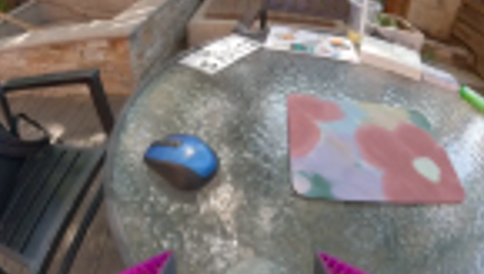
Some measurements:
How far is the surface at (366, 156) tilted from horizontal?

about 0 deg

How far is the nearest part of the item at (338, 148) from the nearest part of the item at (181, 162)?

about 87 millimeters

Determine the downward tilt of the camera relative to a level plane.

about 41 deg

